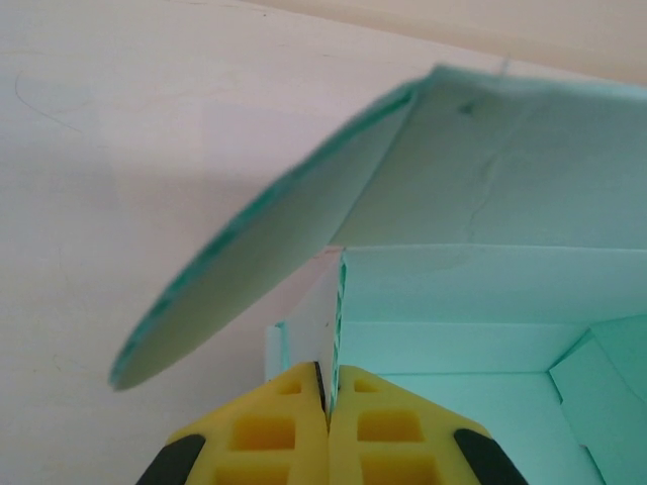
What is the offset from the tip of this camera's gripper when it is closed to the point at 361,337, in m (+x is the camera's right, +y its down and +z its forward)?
(0.013, 0.003, 0.062)

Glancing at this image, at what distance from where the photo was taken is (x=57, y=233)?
196 mm

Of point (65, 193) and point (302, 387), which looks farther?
point (65, 193)

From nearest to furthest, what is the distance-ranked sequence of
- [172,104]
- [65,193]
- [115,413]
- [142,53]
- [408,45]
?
[115,413], [65,193], [172,104], [142,53], [408,45]

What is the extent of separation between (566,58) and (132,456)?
0.55 meters

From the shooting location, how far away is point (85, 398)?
158 millimetres

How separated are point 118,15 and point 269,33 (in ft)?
0.40

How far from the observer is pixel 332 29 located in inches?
15.09

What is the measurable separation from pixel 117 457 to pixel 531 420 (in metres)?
0.18

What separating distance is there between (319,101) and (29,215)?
8.19 inches

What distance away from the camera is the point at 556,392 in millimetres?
195

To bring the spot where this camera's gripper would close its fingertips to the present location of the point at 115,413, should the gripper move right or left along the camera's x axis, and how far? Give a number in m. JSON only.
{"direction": "left", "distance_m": 0.085}

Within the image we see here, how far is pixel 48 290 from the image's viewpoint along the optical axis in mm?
179

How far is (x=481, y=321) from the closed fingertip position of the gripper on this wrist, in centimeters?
8.7

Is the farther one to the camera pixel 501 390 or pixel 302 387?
pixel 501 390

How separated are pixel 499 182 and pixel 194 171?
0.20m

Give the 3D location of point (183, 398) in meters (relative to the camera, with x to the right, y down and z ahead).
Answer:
(-0.059, 0.066, 0.166)

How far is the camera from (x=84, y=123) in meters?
0.24

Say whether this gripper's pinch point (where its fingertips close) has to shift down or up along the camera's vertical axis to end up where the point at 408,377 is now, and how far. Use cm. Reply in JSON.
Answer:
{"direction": "down", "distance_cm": 3.0}

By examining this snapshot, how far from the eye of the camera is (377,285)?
117 millimetres

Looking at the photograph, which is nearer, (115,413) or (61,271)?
(115,413)

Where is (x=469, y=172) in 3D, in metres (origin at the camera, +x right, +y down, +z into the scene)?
(0.027, -0.013, 0.074)

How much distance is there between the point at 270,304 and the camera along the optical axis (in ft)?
0.66

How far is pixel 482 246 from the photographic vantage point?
101mm

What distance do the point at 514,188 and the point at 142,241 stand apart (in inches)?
7.16

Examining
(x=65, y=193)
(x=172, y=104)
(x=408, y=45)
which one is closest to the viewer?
(x=65, y=193)

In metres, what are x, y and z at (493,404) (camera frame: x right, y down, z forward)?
(0.081, 0.078, 0.189)
